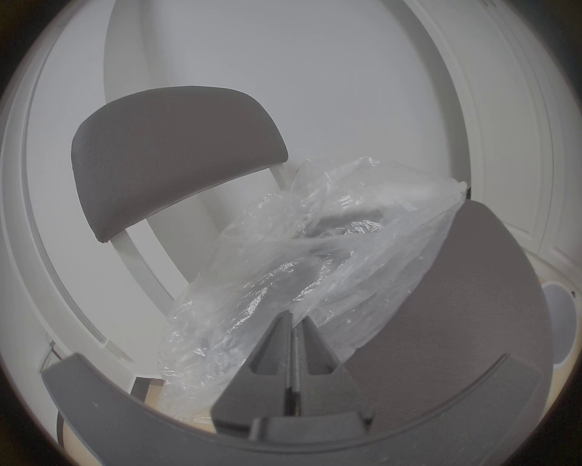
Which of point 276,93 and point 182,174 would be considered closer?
point 182,174

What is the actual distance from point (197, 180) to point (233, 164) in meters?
0.07

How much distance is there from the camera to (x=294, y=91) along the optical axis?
0.40 meters

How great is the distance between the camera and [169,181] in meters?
0.16

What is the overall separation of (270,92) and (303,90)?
112 millimetres

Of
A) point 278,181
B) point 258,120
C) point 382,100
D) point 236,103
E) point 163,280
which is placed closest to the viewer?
point 163,280

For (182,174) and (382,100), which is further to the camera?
(382,100)

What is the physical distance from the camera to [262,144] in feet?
0.94

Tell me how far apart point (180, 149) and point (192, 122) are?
57 mm

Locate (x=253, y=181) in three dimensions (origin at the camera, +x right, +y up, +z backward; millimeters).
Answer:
(-119, 169, -485)

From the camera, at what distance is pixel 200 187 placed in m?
0.20

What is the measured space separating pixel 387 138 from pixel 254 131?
1.803ft

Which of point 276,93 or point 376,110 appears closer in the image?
point 276,93

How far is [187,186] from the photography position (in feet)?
0.60

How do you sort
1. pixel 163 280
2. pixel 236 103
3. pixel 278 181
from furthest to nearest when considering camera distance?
pixel 278 181
pixel 236 103
pixel 163 280

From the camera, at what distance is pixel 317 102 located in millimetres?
429

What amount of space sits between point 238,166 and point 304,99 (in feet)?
1.30

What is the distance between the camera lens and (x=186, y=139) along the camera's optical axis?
0.17m

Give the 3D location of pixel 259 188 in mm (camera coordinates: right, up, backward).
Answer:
(-102, 147, -497)

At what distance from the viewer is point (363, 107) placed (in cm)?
45.3

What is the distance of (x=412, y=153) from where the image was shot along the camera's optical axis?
54.9cm

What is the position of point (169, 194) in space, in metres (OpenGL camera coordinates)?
(-0.153, 0.050, -0.165)

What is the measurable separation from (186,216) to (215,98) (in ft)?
0.96
